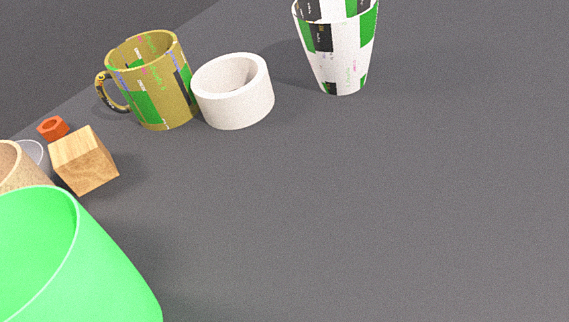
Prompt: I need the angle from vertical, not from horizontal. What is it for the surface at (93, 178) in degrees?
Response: around 0 degrees

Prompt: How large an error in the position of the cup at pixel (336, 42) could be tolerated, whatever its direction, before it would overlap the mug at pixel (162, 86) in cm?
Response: around 14.2 centimetres

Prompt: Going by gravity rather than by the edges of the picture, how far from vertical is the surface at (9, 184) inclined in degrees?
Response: around 0 degrees

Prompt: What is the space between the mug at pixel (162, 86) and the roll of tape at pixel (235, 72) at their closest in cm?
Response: around 0.6 centimetres

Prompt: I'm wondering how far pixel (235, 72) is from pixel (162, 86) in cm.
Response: around 10.2 centimetres

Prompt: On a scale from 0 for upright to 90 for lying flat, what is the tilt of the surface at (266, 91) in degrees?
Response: around 0 degrees

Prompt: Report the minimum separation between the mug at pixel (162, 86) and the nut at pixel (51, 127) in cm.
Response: around 8.4 centimetres

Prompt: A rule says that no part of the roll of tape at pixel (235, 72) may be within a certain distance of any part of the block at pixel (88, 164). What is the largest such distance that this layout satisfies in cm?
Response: around 12.1 centimetres

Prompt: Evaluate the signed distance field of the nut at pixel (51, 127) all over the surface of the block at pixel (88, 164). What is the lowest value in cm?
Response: around 8.6 centimetres

